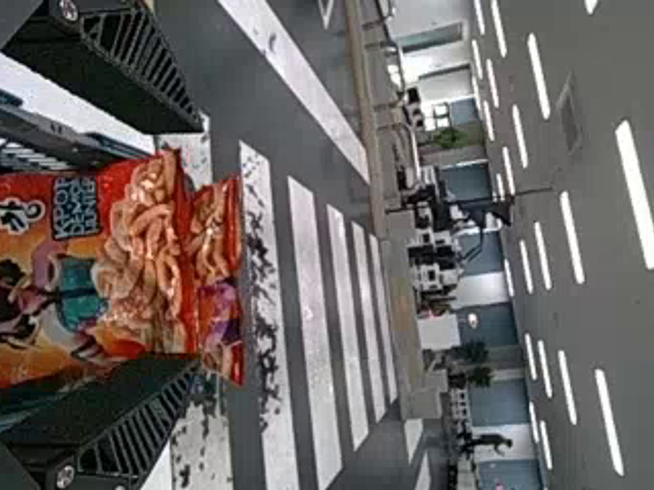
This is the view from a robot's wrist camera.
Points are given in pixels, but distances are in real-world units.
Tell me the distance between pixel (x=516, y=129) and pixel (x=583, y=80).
About 4281 mm apart.

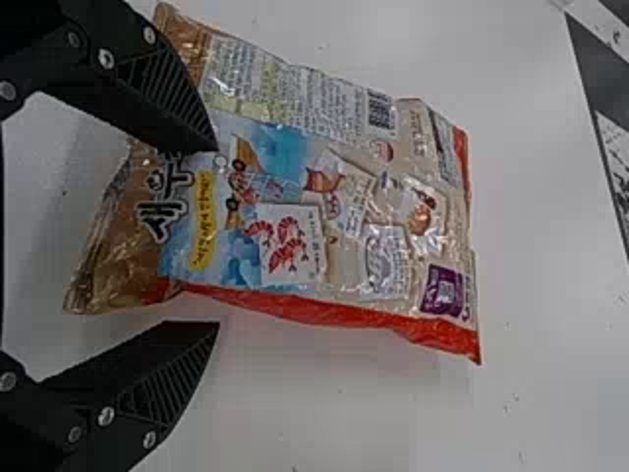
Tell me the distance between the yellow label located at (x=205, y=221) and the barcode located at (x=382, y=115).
About 126 mm apart.

